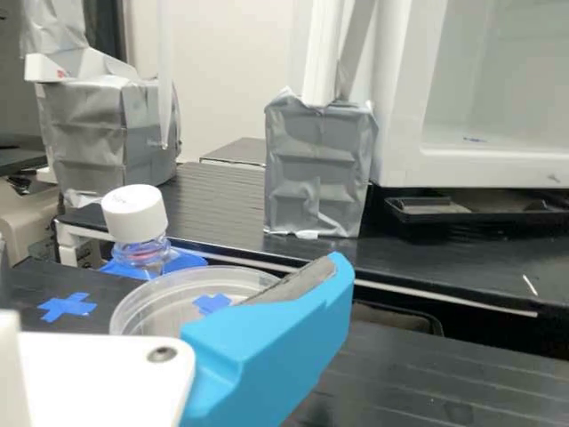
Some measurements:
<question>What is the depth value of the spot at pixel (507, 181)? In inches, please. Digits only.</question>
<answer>15.7</answer>
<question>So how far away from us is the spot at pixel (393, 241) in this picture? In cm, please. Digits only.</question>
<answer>34.8</answer>
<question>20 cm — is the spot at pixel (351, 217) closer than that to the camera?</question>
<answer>No</answer>
